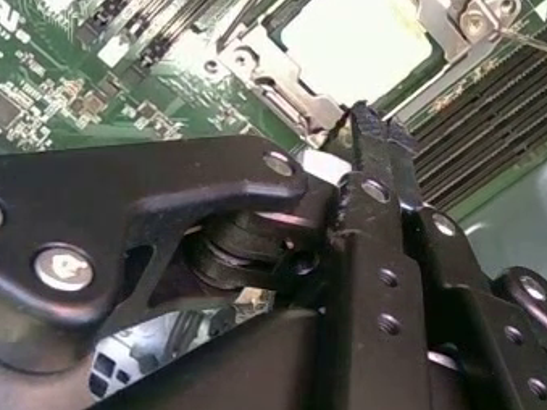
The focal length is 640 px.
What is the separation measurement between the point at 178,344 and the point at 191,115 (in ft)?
0.439

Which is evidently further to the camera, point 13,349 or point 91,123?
point 91,123

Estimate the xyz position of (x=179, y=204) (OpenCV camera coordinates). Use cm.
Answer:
(-1.3, 0.0, 9.3)

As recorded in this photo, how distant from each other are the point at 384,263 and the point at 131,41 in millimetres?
155

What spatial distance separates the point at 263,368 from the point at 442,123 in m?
0.185

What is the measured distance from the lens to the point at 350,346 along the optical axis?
0.253ft

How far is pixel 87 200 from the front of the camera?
8.4 cm

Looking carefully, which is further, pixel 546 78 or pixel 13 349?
pixel 546 78

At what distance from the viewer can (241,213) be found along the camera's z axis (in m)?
0.106

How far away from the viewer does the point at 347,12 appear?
217 mm

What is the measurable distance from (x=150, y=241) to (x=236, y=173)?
0.061 feet

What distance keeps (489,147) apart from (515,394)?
181mm

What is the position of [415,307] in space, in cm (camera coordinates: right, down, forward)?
(2.0, 1.4, 8.9)

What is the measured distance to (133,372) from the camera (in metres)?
0.341

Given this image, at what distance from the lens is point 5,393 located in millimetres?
70

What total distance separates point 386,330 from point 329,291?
1.1cm

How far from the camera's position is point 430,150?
0.250 m

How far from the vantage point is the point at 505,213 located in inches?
9.93

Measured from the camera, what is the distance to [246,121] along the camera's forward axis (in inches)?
9.89

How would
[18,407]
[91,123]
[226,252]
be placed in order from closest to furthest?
[18,407], [226,252], [91,123]

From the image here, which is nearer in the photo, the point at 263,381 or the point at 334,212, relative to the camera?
the point at 263,381

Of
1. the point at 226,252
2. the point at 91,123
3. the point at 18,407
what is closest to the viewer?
the point at 18,407

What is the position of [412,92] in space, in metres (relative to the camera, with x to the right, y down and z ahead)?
(0.052, -0.042, 0.234)
